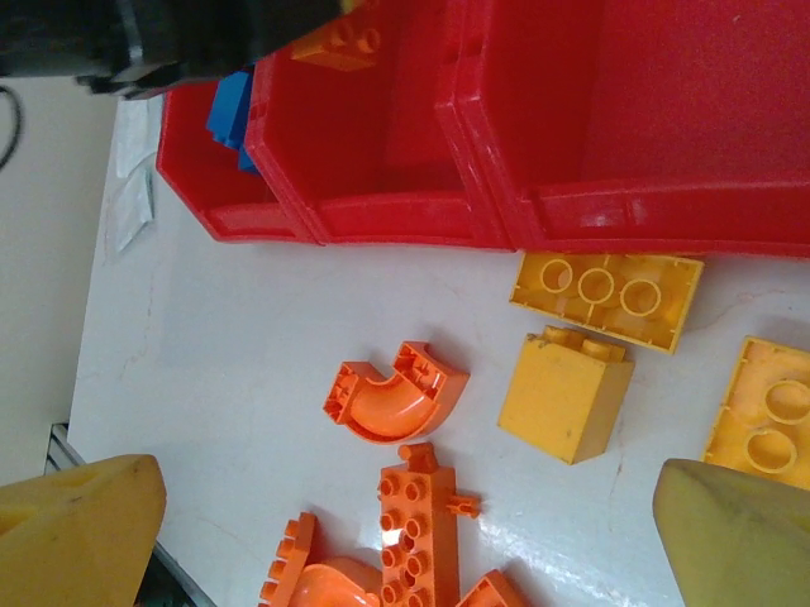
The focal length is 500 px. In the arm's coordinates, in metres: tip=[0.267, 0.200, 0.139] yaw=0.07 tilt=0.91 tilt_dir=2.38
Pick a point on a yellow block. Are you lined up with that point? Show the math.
Yellow block: at (563, 395)
Spot straight below the gripper: (626, 431)
Error right in the picture ≈ -0.011 m
Error up in the picture ≈ 0.015 m
Picture right, in the arm's axes = (cos(yaw), sin(yaw)) = (cos(0.07), sin(0.07)) = (0.998, 0.070)
Picture up, in the arm's axes = (-sin(yaw), cos(yaw)) = (-0.070, 0.998)
Move = error right × picture right + error up × picture up = -0.011 × (0.998, 0.070) + 0.015 × (-0.070, 0.998) = (-0.012, 0.014) m
New position = tip + move = (0.267, 0.200) + (-0.012, 0.014) = (0.255, 0.214) m
Length of the move = √((-0.012)² + 0.014²) = 0.018 m
Lined up (within 0.02 m)? 0.018 < 0.02, so yes
